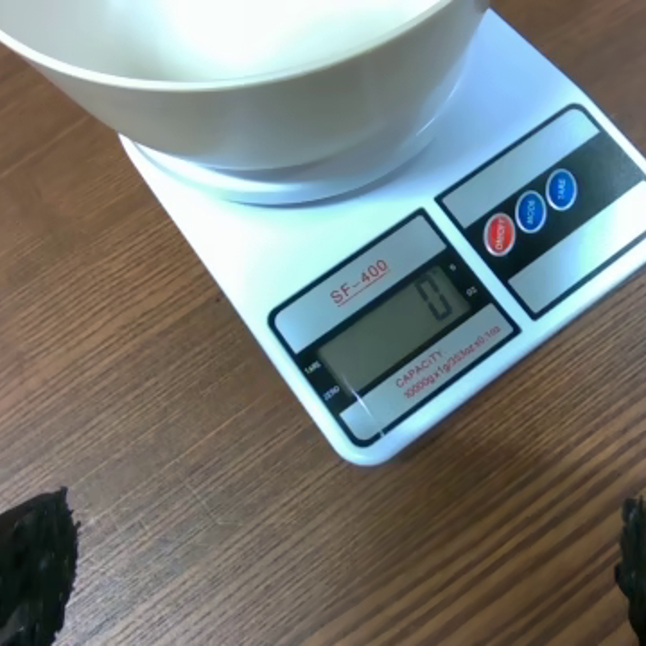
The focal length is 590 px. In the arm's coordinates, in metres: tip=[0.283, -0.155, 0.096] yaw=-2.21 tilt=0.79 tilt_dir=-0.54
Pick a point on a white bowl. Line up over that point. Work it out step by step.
White bowl: pixel (329, 88)
Where the gripper would land: (386, 528)
Gap right in the image ~ -0.008 m
Gap up in the image ~ 0.098 m
Image right, in the arm's axes = (cos(yaw), sin(yaw)) = (cos(-2.21), sin(-2.21)) = (-0.597, -0.803)
Image up, in the arm's axes = (-sin(yaw), cos(yaw)) = (0.803, -0.597)
Move = gap right * image right + gap up * image up = -0.008 * (-0.597, -0.803) + 0.098 * (0.803, -0.597) = (0.083, -0.052) m
Target = tip + move = (0.283, -0.155) + (0.083, -0.052) = (0.366, -0.207) m
Distance to move = sqrt(0.083**2 + (-0.052)**2) = 0.098 m
Lined up before the move (within 0.02 m)? 0.098 >= 0.02, so no
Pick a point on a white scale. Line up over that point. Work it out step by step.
White scale: pixel (401, 284)
Where the gripper would land: (386, 528)
Gap right in the image ~ 0.007 m
Gap up in the image ~ 0.080 m
Image right, in the arm's axes = (cos(yaw), sin(yaw)) = (cos(-2.21), sin(-2.21)) = (-0.597, -0.803)
Image up, in the arm's axes = (-sin(yaw), cos(yaw)) = (0.803, -0.597)
Move = gap right * image right + gap up * image up = 0.007 * (-0.597, -0.803) + 0.080 * (0.803, -0.597) = (0.060, -0.053) m
Target = tip + move = (0.283, -0.155) + (0.060, -0.053) = (0.343, -0.208) m
Distance to move = sqrt(0.060**2 + (-0.053)**2) = 0.080 m
Lined up before the move (within 0.02 m)? 0.080 >= 0.02, so no
